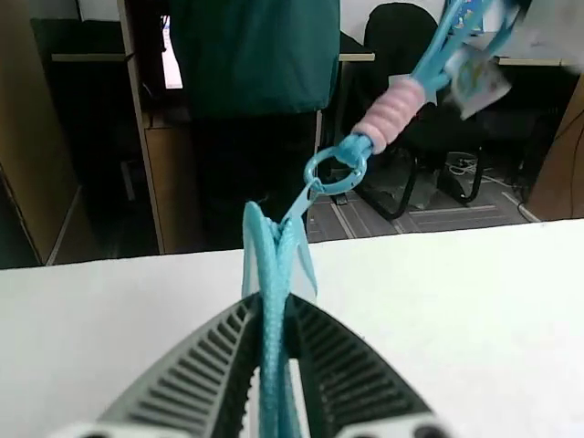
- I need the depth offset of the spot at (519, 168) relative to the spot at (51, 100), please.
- 99 centimeters
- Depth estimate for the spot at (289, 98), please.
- 95 centimeters
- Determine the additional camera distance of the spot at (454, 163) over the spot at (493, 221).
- 40 centimeters
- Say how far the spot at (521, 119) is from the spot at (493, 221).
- 61 centimeters
